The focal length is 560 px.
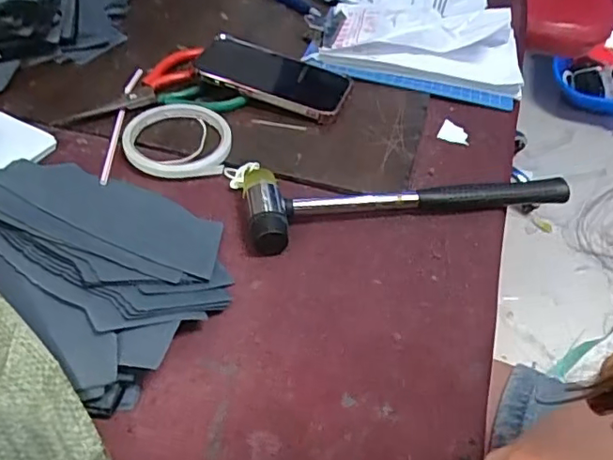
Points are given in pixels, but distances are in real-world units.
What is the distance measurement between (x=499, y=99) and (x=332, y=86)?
179mm

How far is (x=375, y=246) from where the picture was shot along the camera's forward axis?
42.9 centimetres

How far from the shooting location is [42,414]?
312 millimetres

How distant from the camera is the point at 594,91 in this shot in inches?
69.47

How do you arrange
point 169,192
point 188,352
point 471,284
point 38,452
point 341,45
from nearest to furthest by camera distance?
point 38,452 → point 188,352 → point 471,284 → point 169,192 → point 341,45

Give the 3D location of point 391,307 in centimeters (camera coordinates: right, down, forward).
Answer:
(5.9, 5.4, 38.9)

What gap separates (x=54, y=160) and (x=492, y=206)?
368mm

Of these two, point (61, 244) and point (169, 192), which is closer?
point (61, 244)

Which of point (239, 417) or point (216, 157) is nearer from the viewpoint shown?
point (239, 417)

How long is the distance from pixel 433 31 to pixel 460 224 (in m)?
0.258

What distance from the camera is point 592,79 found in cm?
178.7

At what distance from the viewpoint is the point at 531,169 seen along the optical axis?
1622mm

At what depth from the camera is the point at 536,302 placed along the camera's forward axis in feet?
4.183

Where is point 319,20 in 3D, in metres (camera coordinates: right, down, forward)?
(0.015, -0.234, 0.626)

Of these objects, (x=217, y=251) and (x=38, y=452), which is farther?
(x=217, y=251)

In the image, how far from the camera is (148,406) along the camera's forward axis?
13.03 inches

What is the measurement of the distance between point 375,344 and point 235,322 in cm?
9.4

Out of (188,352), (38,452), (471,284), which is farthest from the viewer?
(471,284)

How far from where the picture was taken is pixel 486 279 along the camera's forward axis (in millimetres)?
415

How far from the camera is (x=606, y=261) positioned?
4.500 ft

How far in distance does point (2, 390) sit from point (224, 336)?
0.129 m

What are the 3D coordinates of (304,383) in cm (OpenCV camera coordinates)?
(-0.1, 9.4, 34.5)

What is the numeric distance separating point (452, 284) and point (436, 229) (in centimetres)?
5.4
